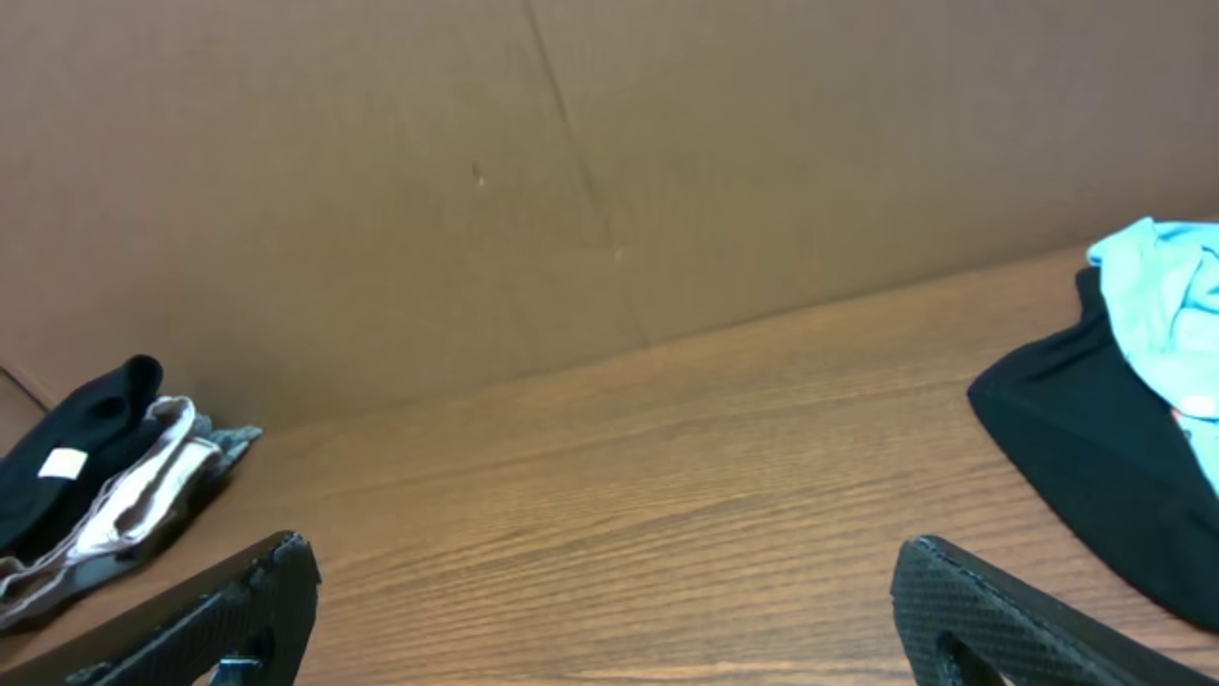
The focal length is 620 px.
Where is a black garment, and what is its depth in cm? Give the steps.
Pixel: (1080, 425)
Edges: (1047, 504), (1181, 434)
Apparent size = √((1181 - 1047)² + (504 - 434)²) = 151 px
Physical size ≈ 8.3 cm
Distance = focal length × physical size / apparent size = 620 × 8.3 / 151 = 34.1 cm
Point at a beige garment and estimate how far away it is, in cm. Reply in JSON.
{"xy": [138, 505], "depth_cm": 61.1}
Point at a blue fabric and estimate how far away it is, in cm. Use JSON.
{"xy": [1157, 258], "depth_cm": 44.4}
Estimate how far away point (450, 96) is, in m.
0.546
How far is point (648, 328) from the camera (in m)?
0.651
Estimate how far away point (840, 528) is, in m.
0.362
